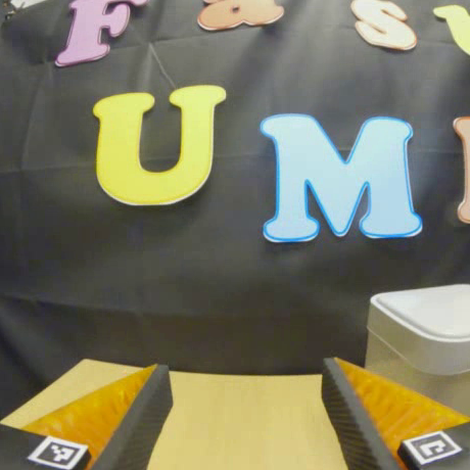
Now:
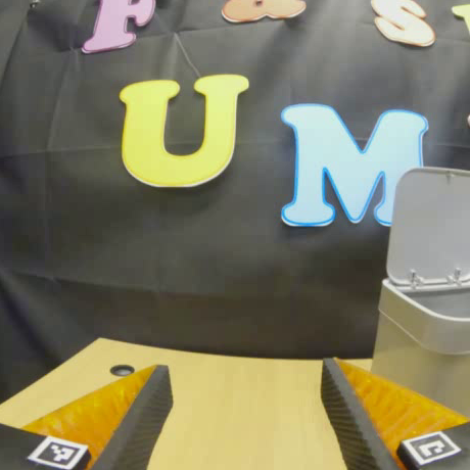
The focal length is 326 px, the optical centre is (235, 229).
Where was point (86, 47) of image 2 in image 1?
[59, 60]
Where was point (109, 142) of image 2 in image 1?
[84, 159]
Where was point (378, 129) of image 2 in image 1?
[361, 137]
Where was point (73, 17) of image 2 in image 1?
[47, 29]
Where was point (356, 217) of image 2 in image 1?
[341, 230]
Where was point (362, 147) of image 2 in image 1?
[345, 157]
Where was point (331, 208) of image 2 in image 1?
[315, 222]
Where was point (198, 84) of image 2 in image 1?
[174, 96]
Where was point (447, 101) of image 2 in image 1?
[430, 106]
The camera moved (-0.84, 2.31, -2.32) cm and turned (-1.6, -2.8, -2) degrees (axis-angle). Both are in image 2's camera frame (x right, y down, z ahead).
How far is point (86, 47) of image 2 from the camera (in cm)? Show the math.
In image 1: (59, 60)
Lens distortion: too large to triangulate
Depth by eye ≈ 73.4 cm
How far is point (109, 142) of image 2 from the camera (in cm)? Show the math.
In image 1: (84, 159)
Lens distortion: too large to triangulate
Depth by eye ≈ 76.5 cm
